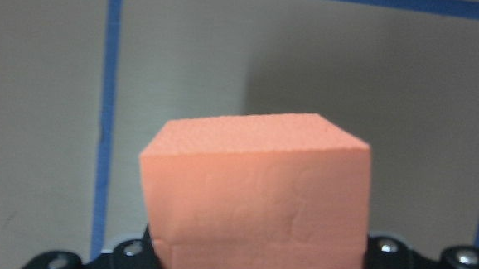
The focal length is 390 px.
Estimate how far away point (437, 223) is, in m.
0.235
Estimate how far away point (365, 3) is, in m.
0.228
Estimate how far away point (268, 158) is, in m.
0.116
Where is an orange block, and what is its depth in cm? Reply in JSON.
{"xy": [257, 199], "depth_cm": 11.6}
